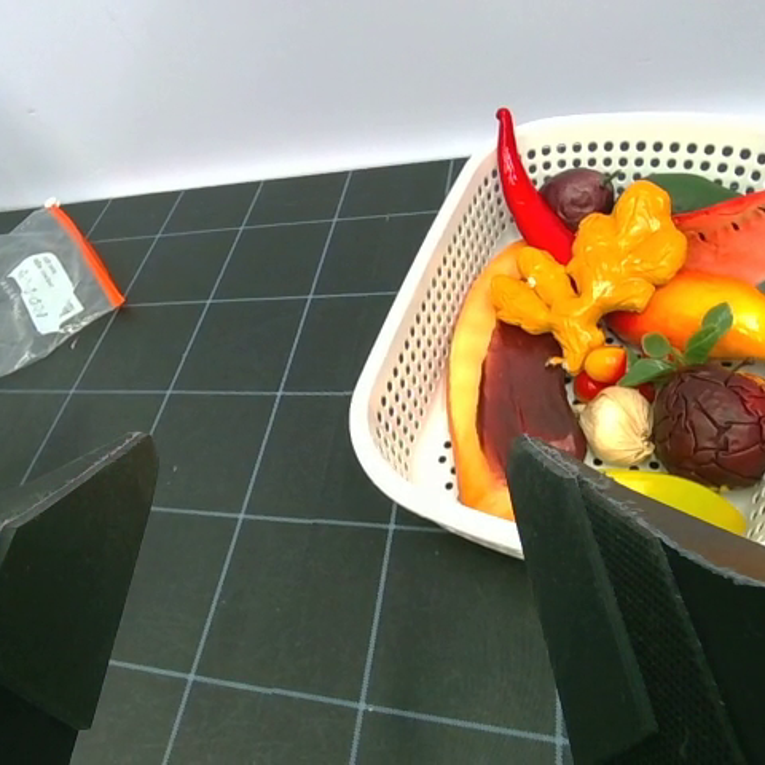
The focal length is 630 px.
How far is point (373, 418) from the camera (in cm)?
37.0
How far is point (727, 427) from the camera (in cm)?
32.2
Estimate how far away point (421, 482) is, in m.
0.412
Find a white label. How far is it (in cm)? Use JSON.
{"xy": [53, 303], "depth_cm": 63.1}
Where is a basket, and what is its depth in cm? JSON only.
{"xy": [396, 413], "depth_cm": 39.9}
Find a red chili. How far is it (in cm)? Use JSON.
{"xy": [545, 231], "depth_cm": 45.1}
